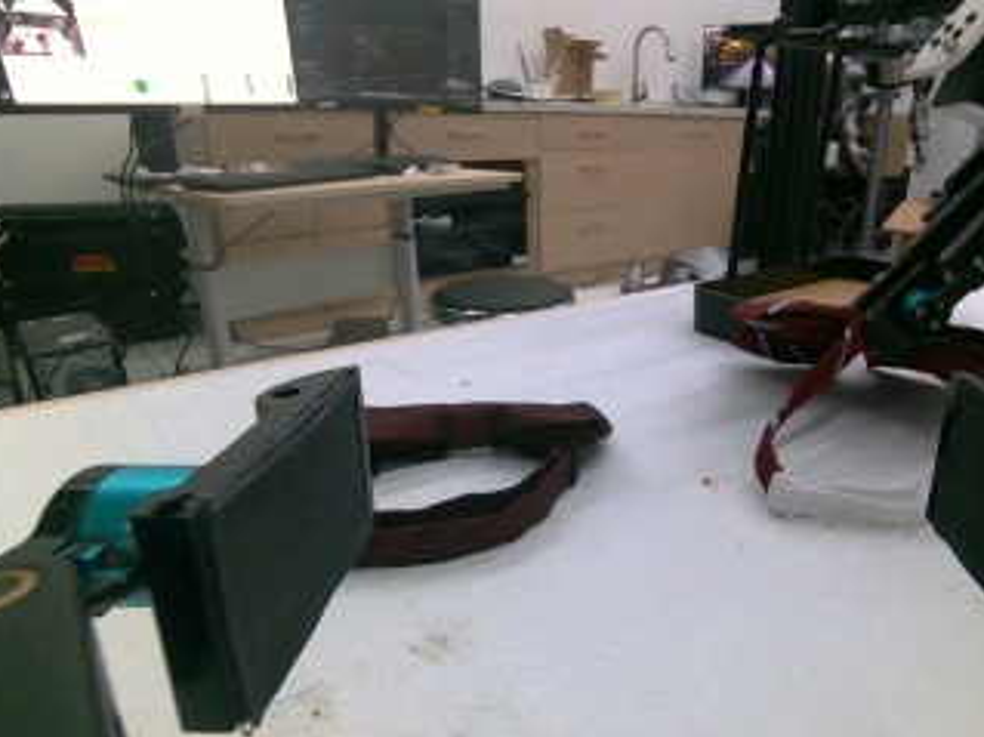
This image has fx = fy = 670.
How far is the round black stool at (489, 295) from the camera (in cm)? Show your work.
Physical size ≈ 29.6 cm
Opposite edges: (432, 305), (560, 284)
Apparent size = √((560 − 432)² + (305 − 284)²) = 130 px
Depth = focal length × physical size ÷ apparent size = 670 × 29.6 ÷ 130 = 152.6 cm
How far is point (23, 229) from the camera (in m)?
2.075
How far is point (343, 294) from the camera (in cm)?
195.7
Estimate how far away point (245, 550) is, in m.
0.065
